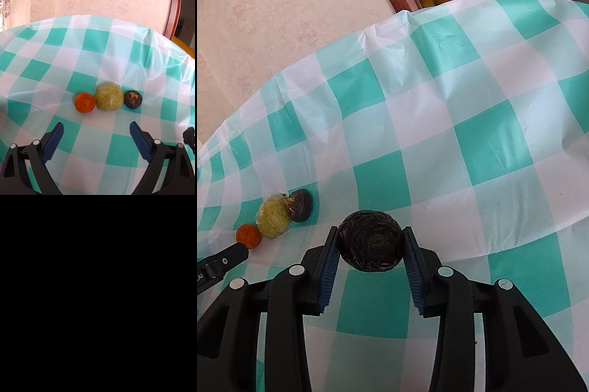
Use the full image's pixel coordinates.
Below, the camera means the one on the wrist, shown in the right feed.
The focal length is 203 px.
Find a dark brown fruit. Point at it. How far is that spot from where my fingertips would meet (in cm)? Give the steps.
Where the fingertips would meet: pixel (372, 238), depth ≈ 12.9 cm
Dark brown fruit: pixel (300, 210), depth ≈ 22.8 cm
Forward = object depth - fingertip depth = 22.8 - 12.9 = 9.9 cm
Right of the fingertips ≈ -8.4 cm
Down from the fingertips ≈ -0.4 cm
Straight-line distance = √(forward² + right² + down²) = √(9.9² + (-8.4)² + (-0.4)²) = 13.0 cm
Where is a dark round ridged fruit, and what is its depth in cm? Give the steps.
Position in the image: (370, 244)
Edges: (370, 210), (370, 272)
Apparent span = 272 - 210 = 62 px
Actual span ≈ 3.6 cm
Distance from the camera = focal length × actual span / apparent span = 203 × 3.6 / 62 = 11.8 cm
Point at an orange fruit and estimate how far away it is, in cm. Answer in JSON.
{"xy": [248, 235], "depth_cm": 24.0}
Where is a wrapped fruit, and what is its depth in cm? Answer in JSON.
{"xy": [274, 221], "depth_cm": 23.8}
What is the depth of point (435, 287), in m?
0.072
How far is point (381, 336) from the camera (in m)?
0.111
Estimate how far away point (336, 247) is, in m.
0.106
